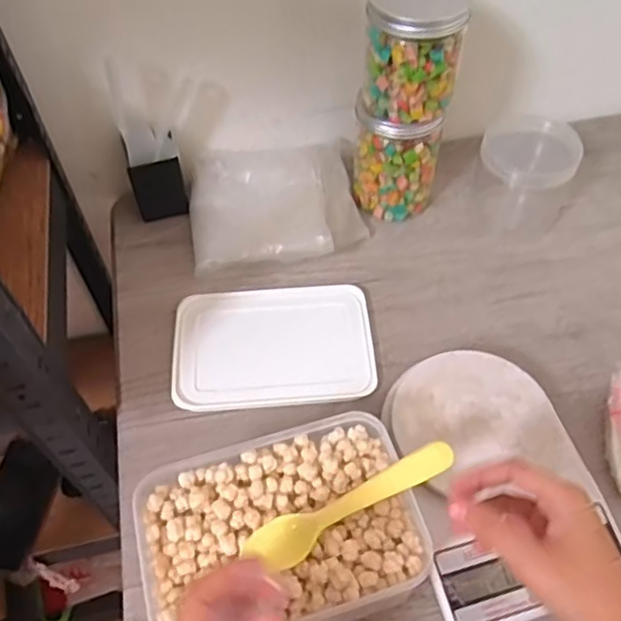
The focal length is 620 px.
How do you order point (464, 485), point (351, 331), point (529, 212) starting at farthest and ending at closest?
point (529, 212), point (351, 331), point (464, 485)

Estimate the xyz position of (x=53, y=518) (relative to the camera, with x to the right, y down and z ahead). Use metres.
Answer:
(-0.330, 0.267, 0.797)

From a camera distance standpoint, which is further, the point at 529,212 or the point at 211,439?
the point at 529,212

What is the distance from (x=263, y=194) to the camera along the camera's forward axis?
67.6cm

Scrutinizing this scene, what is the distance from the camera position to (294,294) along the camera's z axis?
0.63 m

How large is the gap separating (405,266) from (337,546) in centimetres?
33.2

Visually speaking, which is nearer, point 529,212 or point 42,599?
point 529,212

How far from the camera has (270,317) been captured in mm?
619

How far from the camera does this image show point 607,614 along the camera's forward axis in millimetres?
302

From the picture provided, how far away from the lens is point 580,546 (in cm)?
32.1

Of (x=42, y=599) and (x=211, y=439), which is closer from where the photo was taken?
(x=211, y=439)

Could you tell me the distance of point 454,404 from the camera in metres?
0.52

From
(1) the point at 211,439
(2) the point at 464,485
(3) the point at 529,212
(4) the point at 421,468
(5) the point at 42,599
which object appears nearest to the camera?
(2) the point at 464,485

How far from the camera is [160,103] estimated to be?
657mm

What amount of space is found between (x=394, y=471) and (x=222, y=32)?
0.46 metres

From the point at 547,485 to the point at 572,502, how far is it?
0.59 inches

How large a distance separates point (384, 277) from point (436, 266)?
0.06 m

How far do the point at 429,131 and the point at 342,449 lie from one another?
327 millimetres

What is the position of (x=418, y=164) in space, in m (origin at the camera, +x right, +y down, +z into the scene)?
(0.112, -0.150, 0.640)

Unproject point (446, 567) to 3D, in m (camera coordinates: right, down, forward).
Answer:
(0.100, 0.190, 0.458)

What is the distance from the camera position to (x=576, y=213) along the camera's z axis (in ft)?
2.28

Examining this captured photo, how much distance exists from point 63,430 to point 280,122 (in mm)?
401

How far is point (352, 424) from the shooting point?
46.4 cm
